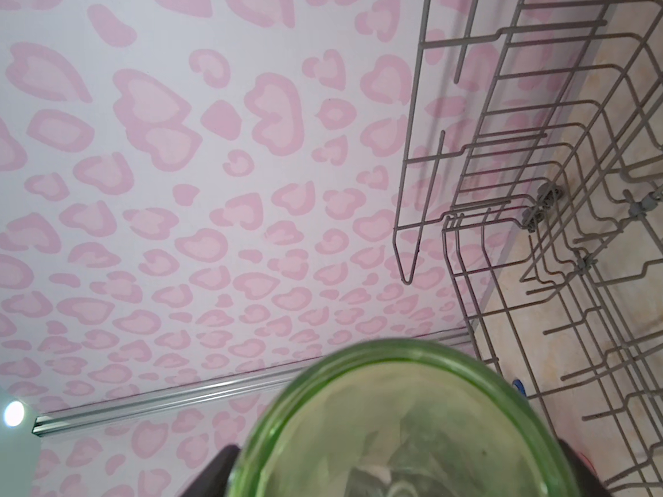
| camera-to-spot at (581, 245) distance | 454 millimetres. |
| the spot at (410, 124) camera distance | 459 millimetres. |
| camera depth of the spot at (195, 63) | 422 millimetres. |
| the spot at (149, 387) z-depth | 895 millimetres. |
